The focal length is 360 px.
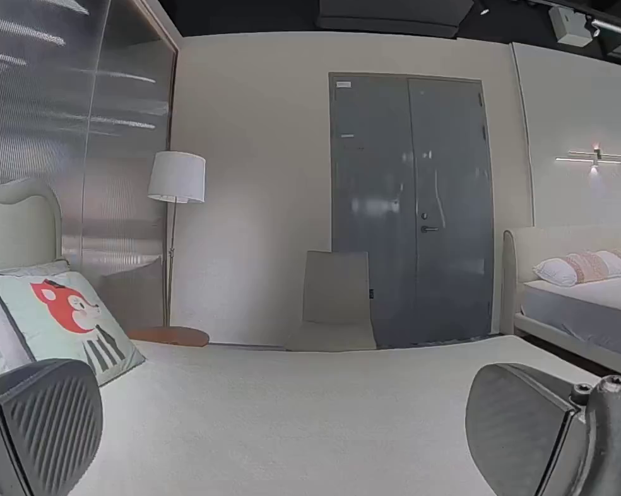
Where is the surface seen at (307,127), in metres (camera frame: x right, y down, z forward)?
(-0.023, -0.991, 2.842)

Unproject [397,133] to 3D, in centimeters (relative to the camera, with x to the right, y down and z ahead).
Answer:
(74.8, -95.2, 286.4)

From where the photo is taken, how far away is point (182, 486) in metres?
0.53

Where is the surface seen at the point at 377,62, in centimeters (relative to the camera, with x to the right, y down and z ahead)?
(61.4, -161.5, 282.9)

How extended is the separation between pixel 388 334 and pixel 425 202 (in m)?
1.14

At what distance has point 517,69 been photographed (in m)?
2.84

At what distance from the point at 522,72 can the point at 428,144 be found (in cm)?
134.9

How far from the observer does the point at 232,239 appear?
2.85 metres

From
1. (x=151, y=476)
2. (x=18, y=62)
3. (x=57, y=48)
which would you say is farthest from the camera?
(x=57, y=48)

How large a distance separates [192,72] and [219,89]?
1.054ft

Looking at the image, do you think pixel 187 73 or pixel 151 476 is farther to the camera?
pixel 187 73

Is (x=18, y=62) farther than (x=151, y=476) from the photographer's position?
Yes

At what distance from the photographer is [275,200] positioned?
2.85m

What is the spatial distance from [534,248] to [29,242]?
3.39 metres

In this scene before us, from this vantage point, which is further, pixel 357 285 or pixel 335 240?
pixel 335 240

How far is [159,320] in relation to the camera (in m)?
2.56

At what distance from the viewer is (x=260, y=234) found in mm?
2855

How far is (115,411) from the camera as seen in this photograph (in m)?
0.76

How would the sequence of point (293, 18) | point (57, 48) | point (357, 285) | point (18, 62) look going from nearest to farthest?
point (18, 62), point (57, 48), point (357, 285), point (293, 18)

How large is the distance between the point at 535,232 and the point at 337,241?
1.75 meters

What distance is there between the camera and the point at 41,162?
1242 millimetres

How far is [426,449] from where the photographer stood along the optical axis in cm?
66.8

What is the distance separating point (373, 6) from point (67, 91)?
2.39 m
